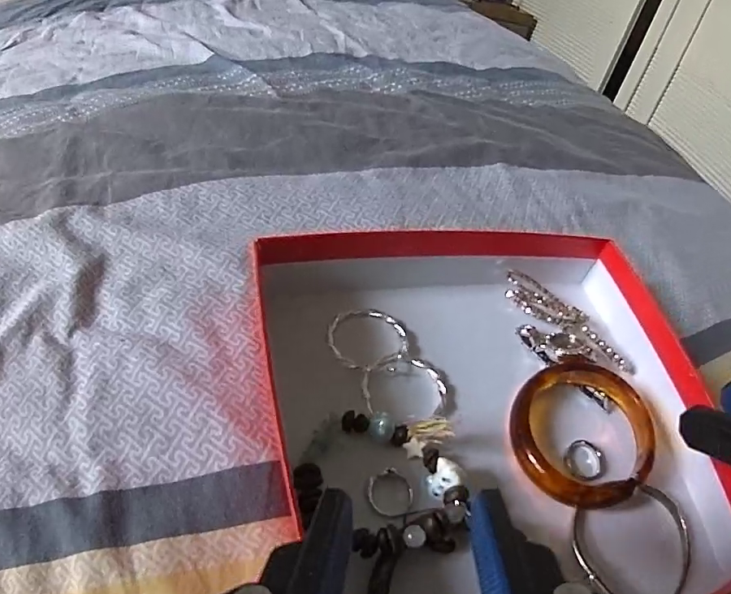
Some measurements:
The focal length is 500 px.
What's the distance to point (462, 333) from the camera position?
248 millimetres
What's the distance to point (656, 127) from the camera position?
1191 millimetres
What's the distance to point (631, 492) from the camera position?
184 millimetres
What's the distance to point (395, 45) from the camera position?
589 millimetres
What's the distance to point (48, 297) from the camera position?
223 millimetres
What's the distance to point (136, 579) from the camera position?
144 millimetres
